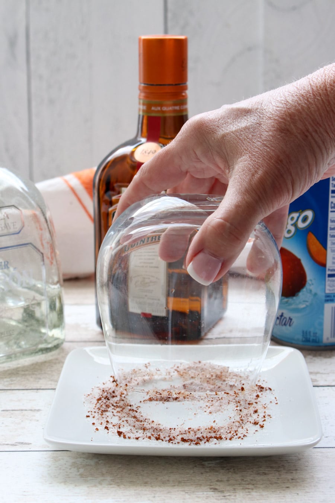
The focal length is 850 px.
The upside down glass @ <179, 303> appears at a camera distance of 545 mm.
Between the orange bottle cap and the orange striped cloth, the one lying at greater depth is the orange striped cloth.
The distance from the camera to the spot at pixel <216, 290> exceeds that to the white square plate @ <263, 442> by 79 mm.
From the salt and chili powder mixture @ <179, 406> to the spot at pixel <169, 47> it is 235 mm.
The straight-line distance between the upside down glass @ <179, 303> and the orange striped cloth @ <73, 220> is 216 mm.
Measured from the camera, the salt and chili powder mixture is 511 mm away.
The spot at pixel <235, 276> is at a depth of 522 mm.
